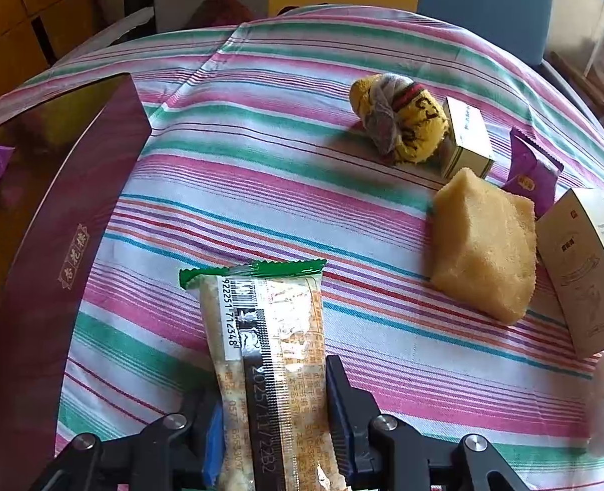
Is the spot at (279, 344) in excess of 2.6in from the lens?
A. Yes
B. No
A
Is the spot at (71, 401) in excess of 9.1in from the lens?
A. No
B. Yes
A
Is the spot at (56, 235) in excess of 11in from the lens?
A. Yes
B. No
B
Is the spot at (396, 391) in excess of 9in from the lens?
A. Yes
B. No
B
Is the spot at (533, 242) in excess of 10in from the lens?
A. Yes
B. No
B
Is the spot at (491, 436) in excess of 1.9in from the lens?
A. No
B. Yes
B
